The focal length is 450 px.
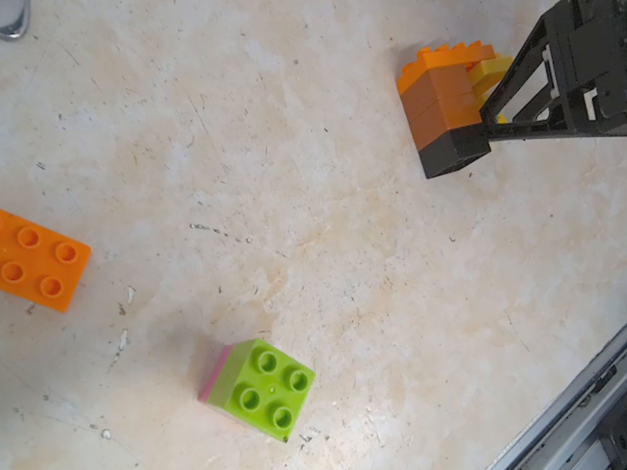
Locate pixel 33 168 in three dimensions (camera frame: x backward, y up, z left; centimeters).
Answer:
(-21.5, 2.8, 13.4)

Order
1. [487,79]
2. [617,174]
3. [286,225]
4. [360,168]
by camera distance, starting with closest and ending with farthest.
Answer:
[286,225], [360,168], [487,79], [617,174]

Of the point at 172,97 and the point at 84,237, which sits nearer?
the point at 84,237

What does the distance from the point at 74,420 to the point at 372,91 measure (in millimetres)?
256

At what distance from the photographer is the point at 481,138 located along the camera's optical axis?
0.31 meters

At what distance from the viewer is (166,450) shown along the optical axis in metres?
0.21

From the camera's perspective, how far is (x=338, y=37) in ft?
1.03

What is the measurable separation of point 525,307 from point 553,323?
0.03 metres

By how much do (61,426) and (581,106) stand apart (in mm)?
300

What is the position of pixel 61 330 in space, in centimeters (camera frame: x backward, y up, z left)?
(-20.2, -4.3, 11.8)

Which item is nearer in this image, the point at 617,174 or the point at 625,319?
the point at 625,319

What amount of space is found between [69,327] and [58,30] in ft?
0.46

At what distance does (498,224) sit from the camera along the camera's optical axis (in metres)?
0.34

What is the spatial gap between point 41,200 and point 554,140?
376 millimetres

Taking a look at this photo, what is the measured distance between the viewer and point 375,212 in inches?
11.67

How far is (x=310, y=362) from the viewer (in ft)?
0.83

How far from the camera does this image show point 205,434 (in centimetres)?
21.8

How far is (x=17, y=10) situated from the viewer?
0.23 meters

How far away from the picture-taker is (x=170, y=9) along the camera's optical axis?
0.27m

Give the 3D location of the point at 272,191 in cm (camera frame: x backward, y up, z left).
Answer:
(-26.7, 2.2, 2.4)

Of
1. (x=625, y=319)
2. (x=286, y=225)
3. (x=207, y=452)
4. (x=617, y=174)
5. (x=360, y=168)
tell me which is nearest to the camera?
(x=207, y=452)

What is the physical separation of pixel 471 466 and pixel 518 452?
4.8cm
